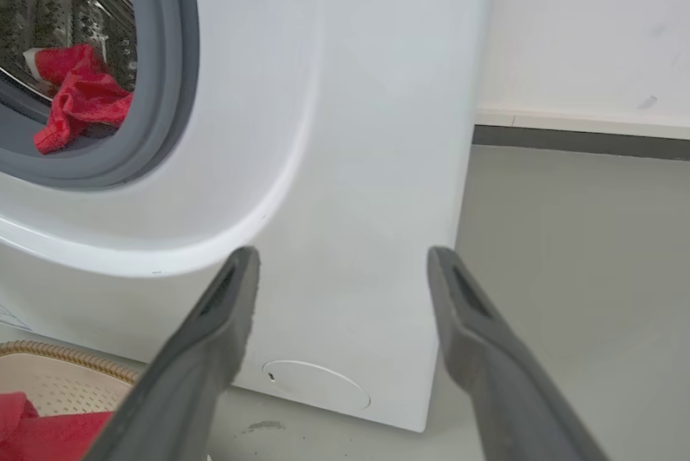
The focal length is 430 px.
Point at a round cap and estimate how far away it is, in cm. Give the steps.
Pixel: (317, 383)
Edge pixels: (263, 368), (370, 401)
Apparent size = √((370 − 263)² + (401 − 368)²) = 112 px
Actual size ≈ 11.5 cm
Depth = focal length × actual size / apparent size = 430 × 11.5 / 112 = 44.2 cm
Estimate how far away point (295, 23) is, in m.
0.192
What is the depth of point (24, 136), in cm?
35.3
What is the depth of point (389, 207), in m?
0.233
